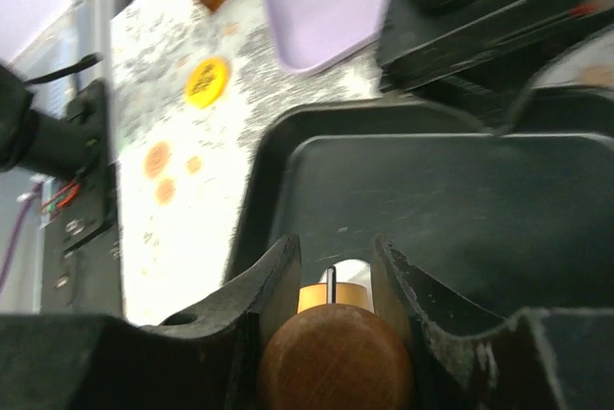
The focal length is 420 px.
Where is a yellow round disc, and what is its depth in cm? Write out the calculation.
Position in the image: (207, 84)
Opposite edges: (195, 105), (219, 58)
Apparent span = √((219 - 195)² + (105 - 58)²) = 53 px
Actual span ≈ 4.9 cm
Depth = focal length · actual span / apparent span = 420 · 4.9 / 53 = 38.8 cm
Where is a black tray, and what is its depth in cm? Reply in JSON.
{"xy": [527, 214], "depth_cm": 22.0}
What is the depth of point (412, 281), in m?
0.096
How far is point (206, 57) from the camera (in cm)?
40.5
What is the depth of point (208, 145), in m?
0.363
